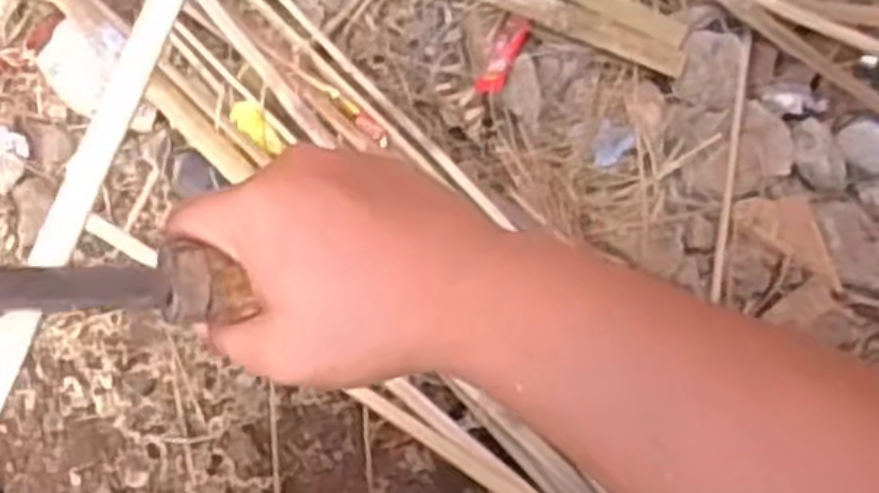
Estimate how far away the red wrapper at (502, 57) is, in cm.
89.7
